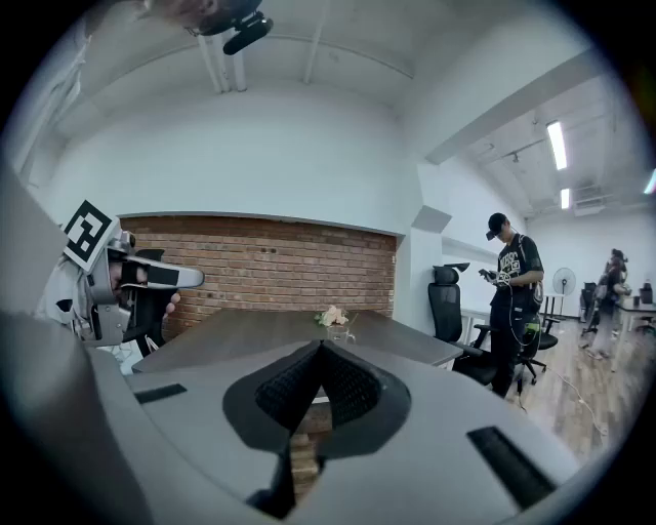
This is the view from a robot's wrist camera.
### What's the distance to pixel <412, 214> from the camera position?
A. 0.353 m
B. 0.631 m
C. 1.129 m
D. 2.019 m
C. 1.129 m

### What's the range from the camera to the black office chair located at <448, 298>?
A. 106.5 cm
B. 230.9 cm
A. 106.5 cm

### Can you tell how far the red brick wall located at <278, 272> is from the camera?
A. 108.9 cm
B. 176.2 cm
A. 108.9 cm

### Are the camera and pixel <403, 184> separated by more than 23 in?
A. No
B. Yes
B. Yes

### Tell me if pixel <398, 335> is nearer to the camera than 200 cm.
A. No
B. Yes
B. Yes

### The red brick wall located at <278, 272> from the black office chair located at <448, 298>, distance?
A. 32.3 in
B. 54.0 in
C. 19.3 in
B. 54.0 in

